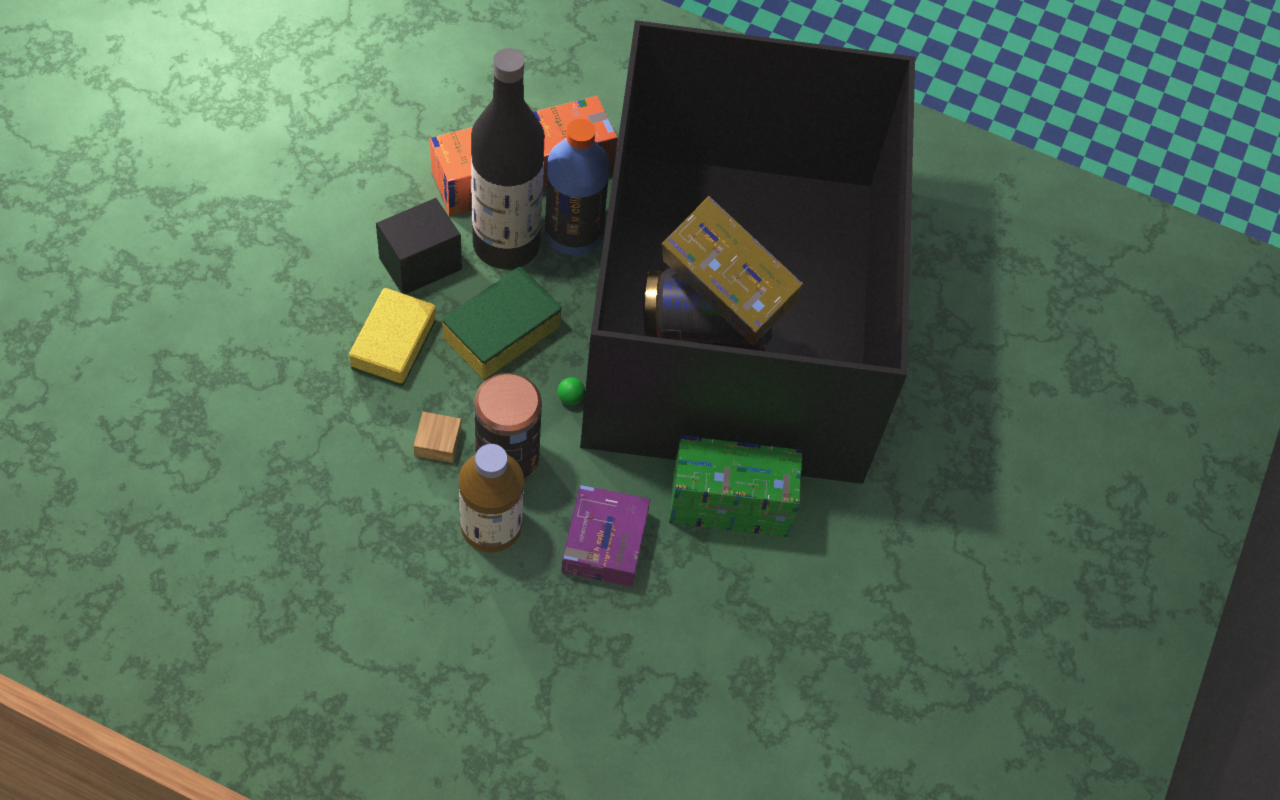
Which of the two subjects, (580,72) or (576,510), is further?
(580,72)

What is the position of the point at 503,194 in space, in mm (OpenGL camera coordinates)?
(-143, 215, -1774)

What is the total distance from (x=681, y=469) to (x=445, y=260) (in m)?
0.373

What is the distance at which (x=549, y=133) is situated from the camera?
1.910m

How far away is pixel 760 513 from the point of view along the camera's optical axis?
1707mm

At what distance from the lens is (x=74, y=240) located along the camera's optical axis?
6.126 ft

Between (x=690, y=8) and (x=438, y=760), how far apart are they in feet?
5.545

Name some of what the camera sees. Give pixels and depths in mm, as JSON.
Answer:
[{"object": "sponge", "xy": [392, 337], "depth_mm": 1798}]

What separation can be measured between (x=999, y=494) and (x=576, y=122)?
0.592 m

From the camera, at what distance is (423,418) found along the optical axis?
5.779ft

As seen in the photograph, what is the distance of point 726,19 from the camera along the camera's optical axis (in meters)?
2.917

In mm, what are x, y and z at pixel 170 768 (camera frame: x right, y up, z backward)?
(-368, -289, -1332)

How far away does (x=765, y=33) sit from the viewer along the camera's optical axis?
2.908m

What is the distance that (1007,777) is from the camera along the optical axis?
5.361 feet

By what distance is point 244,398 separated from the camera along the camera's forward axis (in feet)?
5.848

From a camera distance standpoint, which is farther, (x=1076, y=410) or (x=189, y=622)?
(x=1076, y=410)

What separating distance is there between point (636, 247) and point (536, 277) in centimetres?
12.0

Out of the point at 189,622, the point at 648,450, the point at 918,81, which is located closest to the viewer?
the point at 189,622
